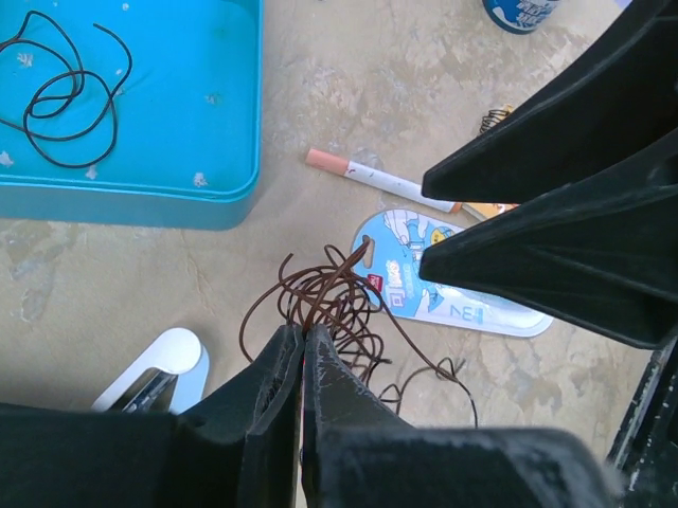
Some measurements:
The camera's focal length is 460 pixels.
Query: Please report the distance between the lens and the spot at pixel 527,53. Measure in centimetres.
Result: 42.4 centimetres
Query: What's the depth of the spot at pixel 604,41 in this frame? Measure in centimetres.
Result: 15.3 centimetres
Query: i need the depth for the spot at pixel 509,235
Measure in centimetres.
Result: 14.0 centimetres
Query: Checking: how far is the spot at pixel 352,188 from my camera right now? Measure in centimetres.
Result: 33.9 centimetres
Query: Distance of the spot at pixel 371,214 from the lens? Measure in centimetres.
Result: 33.8 centimetres
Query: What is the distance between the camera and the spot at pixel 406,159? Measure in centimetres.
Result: 35.9 centimetres
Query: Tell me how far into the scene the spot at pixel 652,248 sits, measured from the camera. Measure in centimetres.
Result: 13.3 centimetres
